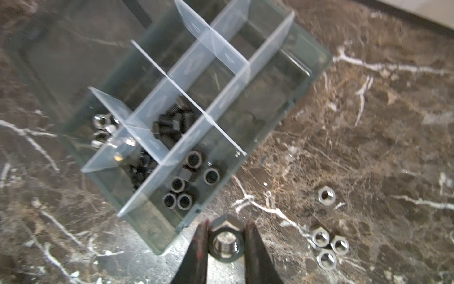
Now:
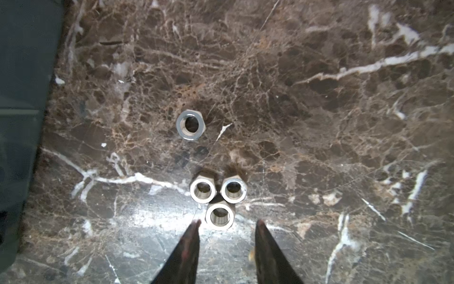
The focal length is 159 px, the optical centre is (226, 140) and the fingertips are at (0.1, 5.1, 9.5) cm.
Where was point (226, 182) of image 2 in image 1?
[337, 239]
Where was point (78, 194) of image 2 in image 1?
[235, 206]
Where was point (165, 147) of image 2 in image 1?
[301, 200]
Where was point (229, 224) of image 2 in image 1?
[330, 268]
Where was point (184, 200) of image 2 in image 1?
[300, 239]
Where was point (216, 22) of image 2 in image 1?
[353, 148]
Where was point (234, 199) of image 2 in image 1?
[338, 252]
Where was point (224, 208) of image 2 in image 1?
[331, 255]
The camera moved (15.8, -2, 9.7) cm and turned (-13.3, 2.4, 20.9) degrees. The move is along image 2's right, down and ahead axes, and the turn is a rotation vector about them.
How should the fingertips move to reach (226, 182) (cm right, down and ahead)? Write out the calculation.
Match in image 1: (337, 239)
Lens distortion: small
With the camera's turn undone = (337, 239) rotated by (13.3, -2.4, -20.9) degrees = (338, 154)
Shift in x = 338 − 226 = 112 px
Pixels from centre = 338 − 226 = 112 px
Depth = (focal length × move right − pixels from centre × move ahead) ÷ shift = (159 × 15.8 − 112 × 9.7) ÷ 112 = (2512.2 − 1086.4) ÷ 112 = 1425.8 ÷ 112 = 12.7 cm
Right of the camera ≈ 0.0 cm
Down from the camera ≈ 3.1 cm
Offset = (right, down, depth) − fingertips = (0.0, 3.1, 12.7) − (0.1, 5.1, 9.5) = (-0.1, -2.0, 3.2) cm
Is that point where the fingertips would close? no
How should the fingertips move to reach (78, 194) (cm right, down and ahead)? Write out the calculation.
Match in image 1: (235, 206)
Lens distortion: small
With the camera's turn undone = (235, 206) rotated by (13.3, -2.4, -20.9) degrees = (243, 161)
Shift in x = 243 − 78 = 165 px
Pixels from centre = 243 − 226 = 17 px
Depth = (focal length × move right − pixels from centre × move ahead) ÷ shift = (159 × 15.8 − 17 × 9.7) ÷ 165 = (2512.2 − 164.9) ÷ 165 = 2347.3 ÷ 165 = 14.2 cm
Right of the camera ≈ -13.2 cm
Down from the camera ≈ 4.5 cm
Offset = (right, down, depth) − fingertips = (-13.2, 4.5, 14.2) − (0.1, 5.1, 9.5) = (-13.3, -0.6, 4.7) cm
Is that point where the fingertips would close? no
